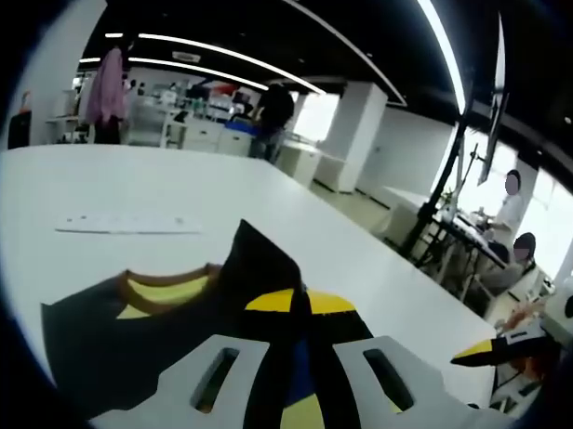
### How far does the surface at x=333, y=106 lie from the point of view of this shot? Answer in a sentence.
Along the camera's viewing axis, the surface at x=333, y=106 is 4.45 metres out.

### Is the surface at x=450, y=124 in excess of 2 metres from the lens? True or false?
true

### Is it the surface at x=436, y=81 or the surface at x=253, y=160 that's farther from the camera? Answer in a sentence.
Comparing the surface at x=253, y=160 and the surface at x=436, y=81, the more distant object is the surface at x=436, y=81.

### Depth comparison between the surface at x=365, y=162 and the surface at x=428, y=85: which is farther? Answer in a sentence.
Comparing the surface at x=428, y=85 and the surface at x=365, y=162, the more distant object is the surface at x=365, y=162.

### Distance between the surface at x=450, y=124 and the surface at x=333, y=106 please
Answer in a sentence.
Measured in 3D, the distance from the surface at x=450, y=124 to the surface at x=333, y=106 is 3.00 metres.

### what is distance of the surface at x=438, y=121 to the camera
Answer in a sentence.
The scene depth at the surface at x=438, y=121 is 3.05 metres.

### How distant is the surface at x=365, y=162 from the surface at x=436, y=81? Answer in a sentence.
The distance separating the surface at x=436, y=81 and the surface at x=365, y=162 is roughly 2.53 metres.

